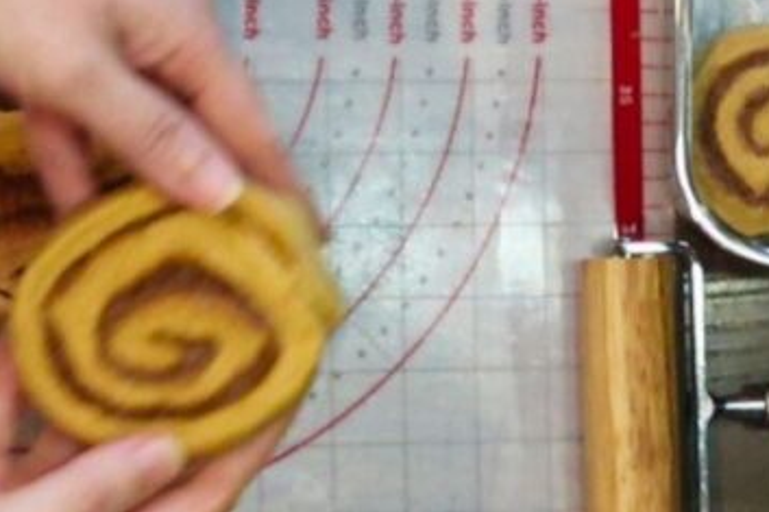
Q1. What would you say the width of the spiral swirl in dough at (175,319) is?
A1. Looks like 9.1 cm.

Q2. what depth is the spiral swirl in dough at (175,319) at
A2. 62.0 cm from the camera.

